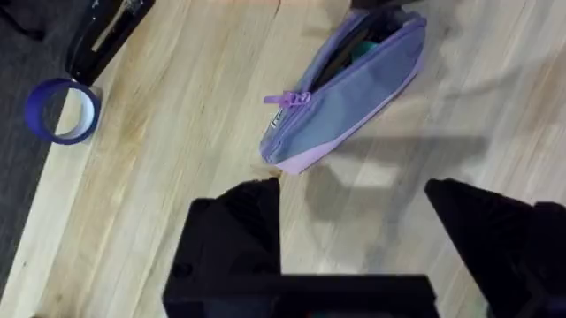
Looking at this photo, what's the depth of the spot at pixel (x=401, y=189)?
0.377m
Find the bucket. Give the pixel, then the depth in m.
I don't see a bucket.
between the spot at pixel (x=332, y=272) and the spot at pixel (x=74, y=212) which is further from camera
the spot at pixel (x=74, y=212)
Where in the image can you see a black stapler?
(x=107, y=36)
